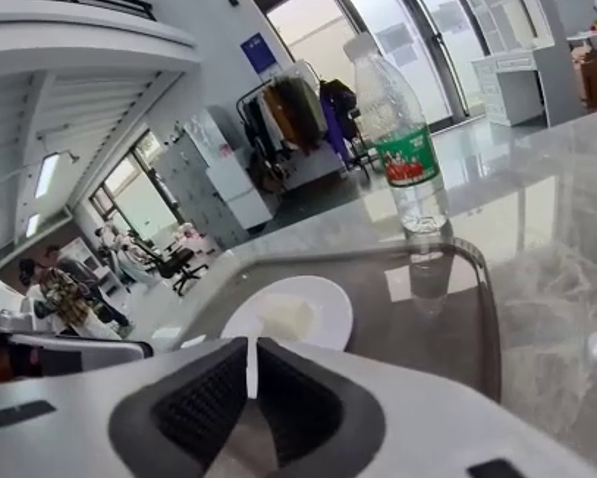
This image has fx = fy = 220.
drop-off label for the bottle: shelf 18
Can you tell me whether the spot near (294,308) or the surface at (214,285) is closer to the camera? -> spot near (294,308)
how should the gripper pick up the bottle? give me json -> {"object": "bottle", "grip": "around the middle of the body", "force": "gentle, thin plastic can crush", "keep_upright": true}
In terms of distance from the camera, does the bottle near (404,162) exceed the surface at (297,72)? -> No
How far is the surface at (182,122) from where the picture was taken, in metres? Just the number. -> 2.71
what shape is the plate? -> the plate is round.
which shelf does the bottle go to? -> shelf 18
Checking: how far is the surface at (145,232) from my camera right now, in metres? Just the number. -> 3.98
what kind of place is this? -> it looks like a bright indoor workspace with a shiny marble-look table up front.
